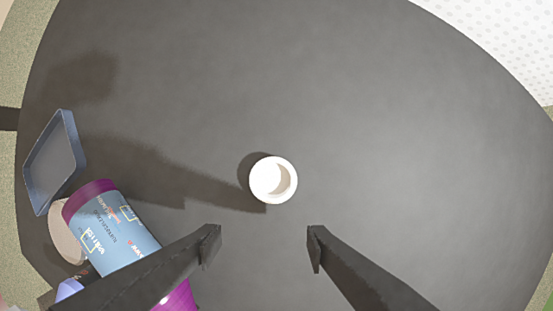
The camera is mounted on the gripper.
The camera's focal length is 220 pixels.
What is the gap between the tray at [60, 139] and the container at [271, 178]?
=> Around 8.2 in.
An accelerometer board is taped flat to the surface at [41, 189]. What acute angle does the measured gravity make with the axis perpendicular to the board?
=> Around 0 deg.
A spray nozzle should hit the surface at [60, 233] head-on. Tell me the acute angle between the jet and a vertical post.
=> Around 0 deg.
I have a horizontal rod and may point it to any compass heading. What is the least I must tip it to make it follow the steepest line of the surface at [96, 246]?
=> Around 17 deg.
